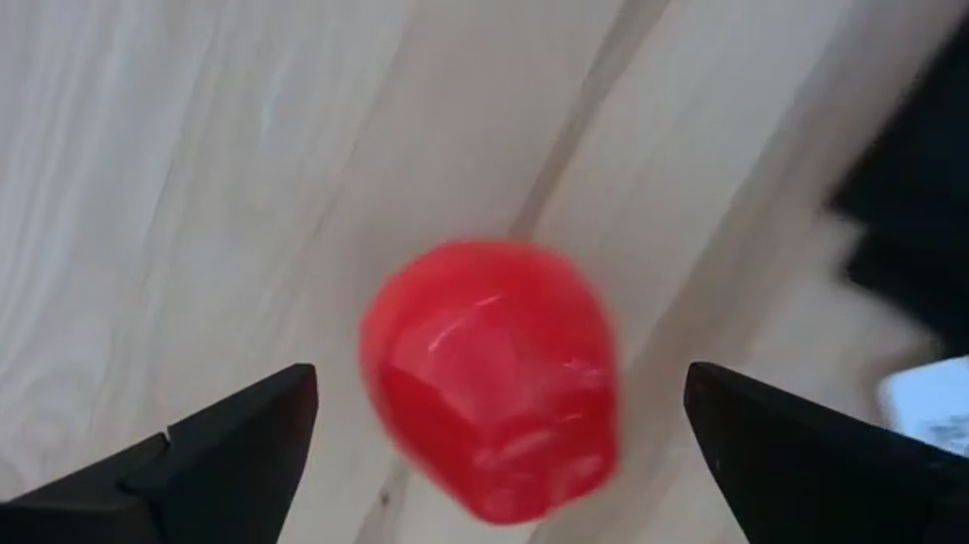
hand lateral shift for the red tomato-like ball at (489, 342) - left 0.004 meters
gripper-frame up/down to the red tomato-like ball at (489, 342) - up 0.012 meters
